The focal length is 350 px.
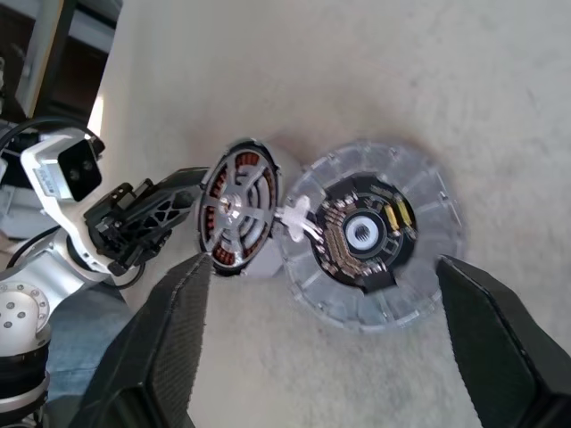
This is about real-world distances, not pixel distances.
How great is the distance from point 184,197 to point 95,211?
7.0cm

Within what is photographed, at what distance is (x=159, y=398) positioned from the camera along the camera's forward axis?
64 mm

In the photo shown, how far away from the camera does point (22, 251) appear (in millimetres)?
315

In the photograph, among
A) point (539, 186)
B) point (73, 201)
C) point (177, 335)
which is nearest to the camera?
point (177, 335)

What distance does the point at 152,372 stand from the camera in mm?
63

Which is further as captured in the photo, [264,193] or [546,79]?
[264,193]

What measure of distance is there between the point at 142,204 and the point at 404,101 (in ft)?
0.639

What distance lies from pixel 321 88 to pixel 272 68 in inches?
2.29

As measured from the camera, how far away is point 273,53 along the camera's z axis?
260 millimetres

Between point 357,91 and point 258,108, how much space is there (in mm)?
88

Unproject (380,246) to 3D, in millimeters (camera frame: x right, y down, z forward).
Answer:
(44, 15, 156)

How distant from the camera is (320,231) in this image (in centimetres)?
17.4

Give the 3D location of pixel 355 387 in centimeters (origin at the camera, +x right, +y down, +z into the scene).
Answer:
(3.6, 8.5, 17.0)

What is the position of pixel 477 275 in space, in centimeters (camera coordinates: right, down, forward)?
(4.9, 1.6, 8.7)

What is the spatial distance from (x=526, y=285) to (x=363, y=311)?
67 millimetres

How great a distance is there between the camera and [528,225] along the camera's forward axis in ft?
0.426

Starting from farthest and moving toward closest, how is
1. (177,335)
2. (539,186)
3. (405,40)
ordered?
(405,40)
(539,186)
(177,335)

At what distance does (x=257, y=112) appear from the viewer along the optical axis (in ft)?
0.854

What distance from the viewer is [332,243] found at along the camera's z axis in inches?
6.72

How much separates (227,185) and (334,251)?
8.4 centimetres

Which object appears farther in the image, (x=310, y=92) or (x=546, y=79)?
(x=310, y=92)

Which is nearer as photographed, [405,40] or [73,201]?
[405,40]

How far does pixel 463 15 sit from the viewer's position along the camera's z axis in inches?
6.38
